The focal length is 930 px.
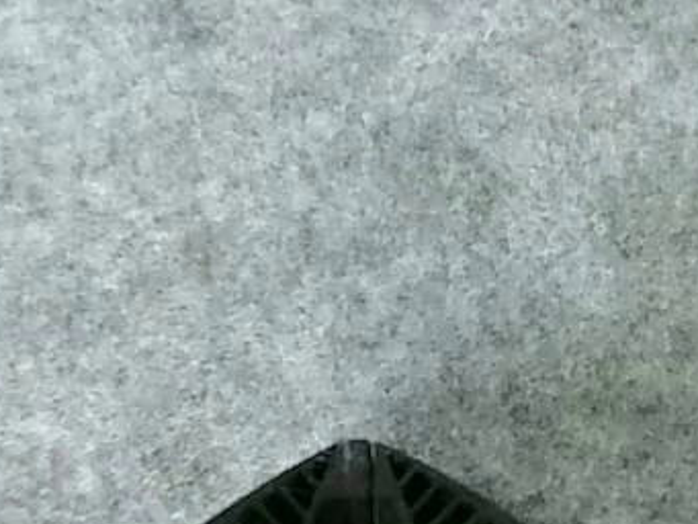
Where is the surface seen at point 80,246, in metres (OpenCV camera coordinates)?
(-0.041, -0.002, 0.147)

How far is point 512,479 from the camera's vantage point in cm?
12.8

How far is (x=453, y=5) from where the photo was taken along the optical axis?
141 millimetres

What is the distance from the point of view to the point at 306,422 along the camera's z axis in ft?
0.44

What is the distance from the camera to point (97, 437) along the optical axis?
14.1cm

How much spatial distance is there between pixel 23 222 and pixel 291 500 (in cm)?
6.6

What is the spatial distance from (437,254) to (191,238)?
0.123 ft

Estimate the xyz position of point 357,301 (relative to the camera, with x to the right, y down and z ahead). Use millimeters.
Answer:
(1, 6, 136)

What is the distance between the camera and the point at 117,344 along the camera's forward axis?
143 millimetres

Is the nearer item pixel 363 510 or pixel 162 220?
pixel 363 510

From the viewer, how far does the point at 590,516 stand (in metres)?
0.12

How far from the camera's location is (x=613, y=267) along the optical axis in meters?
0.13

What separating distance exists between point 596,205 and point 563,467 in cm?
3.7

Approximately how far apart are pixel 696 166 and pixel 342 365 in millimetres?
58

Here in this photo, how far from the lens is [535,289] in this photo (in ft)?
0.43

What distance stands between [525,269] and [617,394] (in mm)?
22

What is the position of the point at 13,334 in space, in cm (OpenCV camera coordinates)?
(-5.1, 1.1, 14.7)

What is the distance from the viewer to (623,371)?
0.13 m
